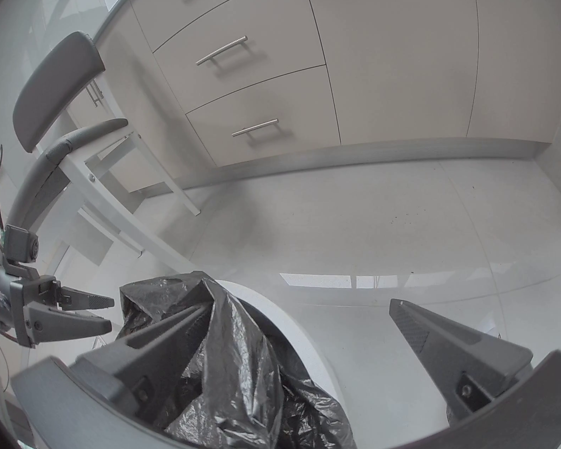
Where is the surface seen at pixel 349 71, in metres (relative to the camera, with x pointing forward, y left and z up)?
(0.315, -0.149, 0.348)

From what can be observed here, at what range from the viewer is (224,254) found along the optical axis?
52.7cm

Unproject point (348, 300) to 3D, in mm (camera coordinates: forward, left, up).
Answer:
(332, -131, -152)

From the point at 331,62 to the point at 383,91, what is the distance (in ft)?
0.460

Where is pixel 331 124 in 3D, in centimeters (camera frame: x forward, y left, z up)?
(43.5, -13.3, 26.7)

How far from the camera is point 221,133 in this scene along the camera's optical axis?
1.762 feet

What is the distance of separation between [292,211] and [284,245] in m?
0.118

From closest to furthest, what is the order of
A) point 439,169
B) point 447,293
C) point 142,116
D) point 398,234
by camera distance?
point 447,293
point 398,234
point 439,169
point 142,116

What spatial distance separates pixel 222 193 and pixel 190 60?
19.41 inches

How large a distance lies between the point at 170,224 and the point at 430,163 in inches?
40.73

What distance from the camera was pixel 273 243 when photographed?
19.24 inches

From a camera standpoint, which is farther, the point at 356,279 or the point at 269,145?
the point at 269,145

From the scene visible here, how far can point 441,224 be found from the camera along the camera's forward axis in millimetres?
337

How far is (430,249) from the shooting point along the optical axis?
320mm

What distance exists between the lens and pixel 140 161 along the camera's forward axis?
72.6 cm

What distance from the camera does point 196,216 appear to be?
2.334 feet

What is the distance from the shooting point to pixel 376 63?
28.2 cm

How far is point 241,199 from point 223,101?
338 mm

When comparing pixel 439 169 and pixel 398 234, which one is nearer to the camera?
pixel 398 234

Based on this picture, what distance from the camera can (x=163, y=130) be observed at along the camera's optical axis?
0.568 m

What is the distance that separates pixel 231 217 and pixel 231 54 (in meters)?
0.484

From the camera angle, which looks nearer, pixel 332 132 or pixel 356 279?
pixel 356 279

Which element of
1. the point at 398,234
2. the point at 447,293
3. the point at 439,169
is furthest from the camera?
the point at 439,169
